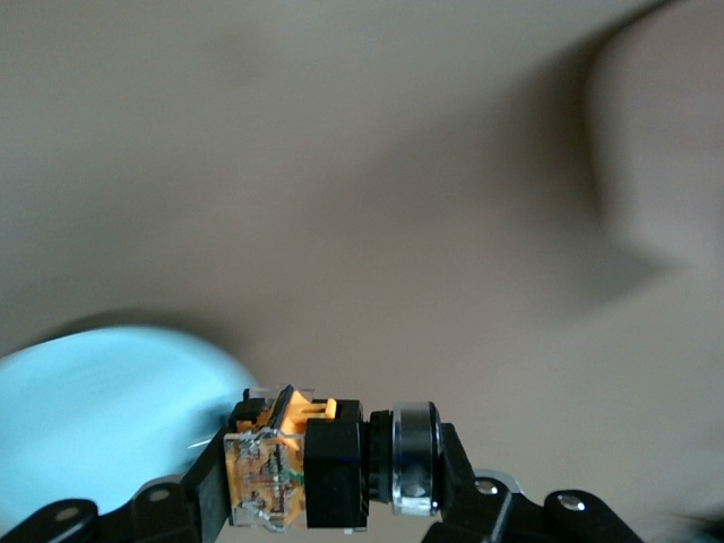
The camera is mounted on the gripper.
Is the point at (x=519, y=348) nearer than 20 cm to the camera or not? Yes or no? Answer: no
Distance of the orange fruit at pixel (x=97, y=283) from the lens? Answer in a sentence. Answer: I don't see the orange fruit anywhere in the frame.
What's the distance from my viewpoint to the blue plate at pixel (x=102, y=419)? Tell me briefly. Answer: Somewhere near 31 cm.
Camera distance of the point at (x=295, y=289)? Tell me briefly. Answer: Approximately 32 cm.
